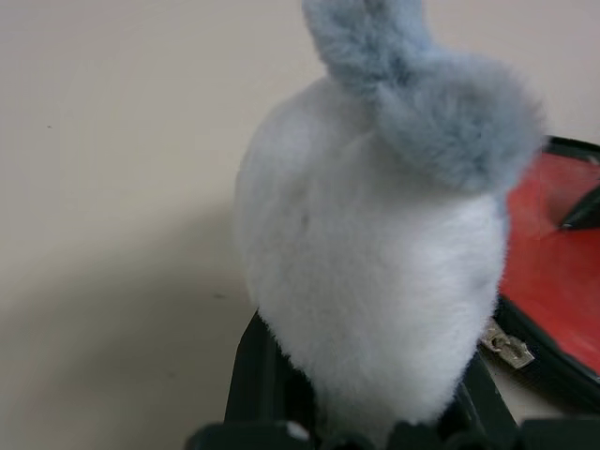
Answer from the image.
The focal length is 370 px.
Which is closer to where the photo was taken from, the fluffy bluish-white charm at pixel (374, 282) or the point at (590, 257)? the fluffy bluish-white charm at pixel (374, 282)
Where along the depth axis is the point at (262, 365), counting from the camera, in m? around 0.065 m
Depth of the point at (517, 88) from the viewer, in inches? around 2.0 in
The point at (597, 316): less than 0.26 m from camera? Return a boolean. true
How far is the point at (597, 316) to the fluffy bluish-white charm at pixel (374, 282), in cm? around 12.2 cm
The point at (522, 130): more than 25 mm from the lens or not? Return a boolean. true
